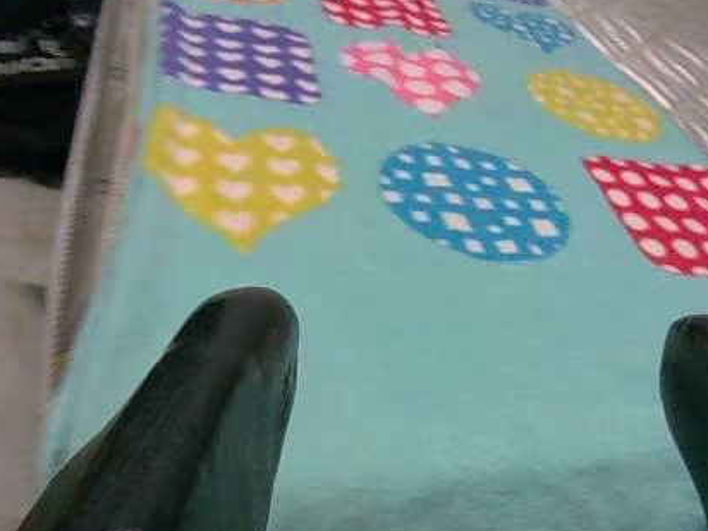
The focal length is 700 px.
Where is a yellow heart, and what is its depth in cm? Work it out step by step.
Location: (250, 183)
Edge pixels: (146, 167), (327, 200)
Size in the image = √((327 − 146)² + (200 − 167)²) = 184 px
True size ≈ 10.2 cm
Distance from the camera = focal length × true size ÷ size in the image = 700 × 10.2 ÷ 184 = 38.8 cm
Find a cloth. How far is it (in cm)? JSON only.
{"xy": [387, 140], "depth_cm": 50.2}
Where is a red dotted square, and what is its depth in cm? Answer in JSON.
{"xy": [684, 217], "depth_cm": 54.0}
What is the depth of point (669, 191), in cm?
56.6
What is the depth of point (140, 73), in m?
0.470
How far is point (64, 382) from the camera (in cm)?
27.6
